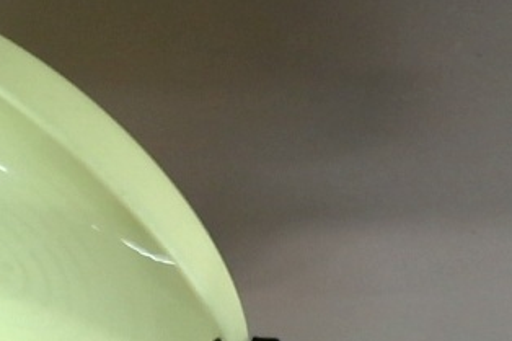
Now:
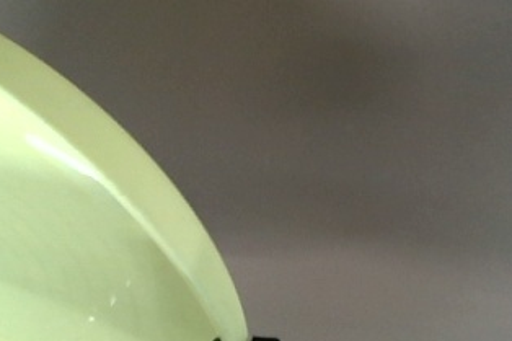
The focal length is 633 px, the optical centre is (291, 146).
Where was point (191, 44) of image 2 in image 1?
out of view
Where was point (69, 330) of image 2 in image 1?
moved
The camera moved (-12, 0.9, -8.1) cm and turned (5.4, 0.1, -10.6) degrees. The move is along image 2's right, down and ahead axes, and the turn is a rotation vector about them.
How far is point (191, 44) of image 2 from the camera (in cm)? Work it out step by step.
Match in image 1: out of view, so can't triangulate
Depth by eye ≈ 30.8 cm
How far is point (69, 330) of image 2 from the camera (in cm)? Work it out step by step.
Match in image 1: it moved, so can't triangulate
Depth by eye ≈ 18.9 cm
